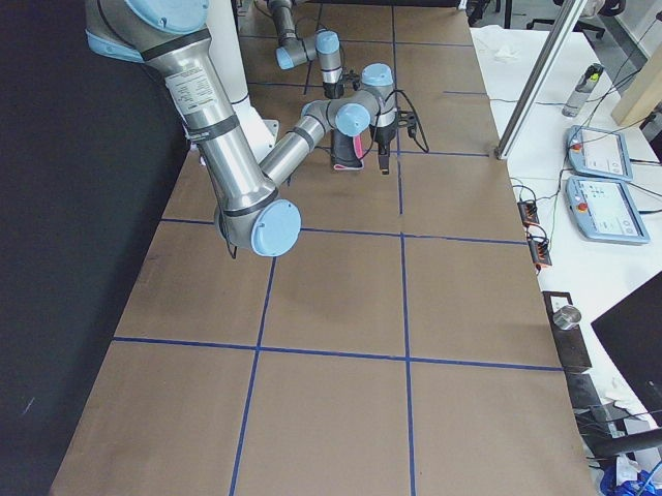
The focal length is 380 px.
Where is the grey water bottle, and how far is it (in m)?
(588, 82), 1.654 m
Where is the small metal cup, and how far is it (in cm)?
(564, 317), 108.3 cm
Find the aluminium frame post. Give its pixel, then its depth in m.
(538, 91), 1.186 m
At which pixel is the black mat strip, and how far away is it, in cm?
(574, 354), 105.2 cm
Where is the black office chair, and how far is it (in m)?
(580, 24), 1.013 m
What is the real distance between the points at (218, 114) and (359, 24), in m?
1.736
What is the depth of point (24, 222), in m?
0.798
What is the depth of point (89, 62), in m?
0.951
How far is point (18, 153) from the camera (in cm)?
76.2
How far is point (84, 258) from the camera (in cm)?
102.2
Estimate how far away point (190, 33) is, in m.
0.574
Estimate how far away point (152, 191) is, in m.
1.391
